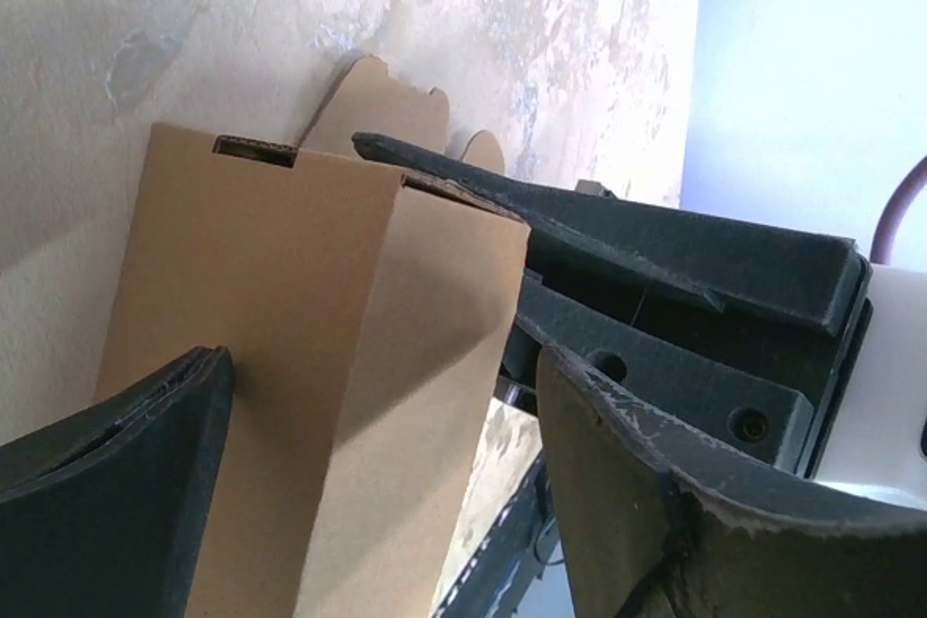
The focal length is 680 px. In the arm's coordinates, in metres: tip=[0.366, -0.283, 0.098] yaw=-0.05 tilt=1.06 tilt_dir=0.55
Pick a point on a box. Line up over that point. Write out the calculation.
Box: pixel (327, 263)
Going straight down, the gripper lands at: (383, 361)
Gap right in the image: about -0.010 m
Gap up in the image: about 0.025 m
Image right, in the arm's axes = (cos(yaw), sin(yaw)) = (cos(-0.05), sin(-0.05)) = (0.999, -0.050)
Image up, in the arm's axes = (-sin(yaw), cos(yaw)) = (0.050, 0.999)
Move = gap right * image right + gap up * image up = -0.010 * (0.999, -0.050) + 0.025 * (0.050, 0.999) = (-0.009, 0.025) m
Goal = tip + move = (0.366, -0.283) + (-0.009, 0.025) = (0.357, -0.258) m
Length of the move = sqrt((-0.009)^2 + 0.025^2) = 0.027 m
Lined up before moving (within 0.02 m)? 0.027 >= 0.02, so no
